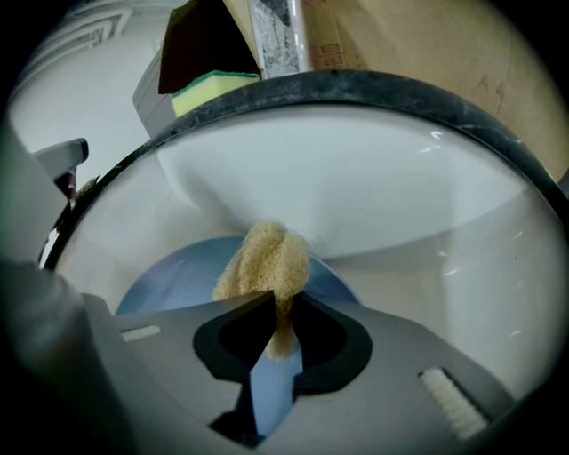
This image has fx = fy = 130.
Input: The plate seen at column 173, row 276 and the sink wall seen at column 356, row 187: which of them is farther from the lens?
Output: the plate
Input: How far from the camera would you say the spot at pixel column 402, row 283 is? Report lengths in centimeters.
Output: 8.3 cm
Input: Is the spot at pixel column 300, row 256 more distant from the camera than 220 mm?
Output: no
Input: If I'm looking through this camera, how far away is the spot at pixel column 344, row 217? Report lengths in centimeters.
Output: 8.9 cm
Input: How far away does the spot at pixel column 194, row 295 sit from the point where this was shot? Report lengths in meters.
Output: 0.122 m
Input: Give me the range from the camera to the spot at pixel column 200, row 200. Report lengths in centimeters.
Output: 16.6 cm
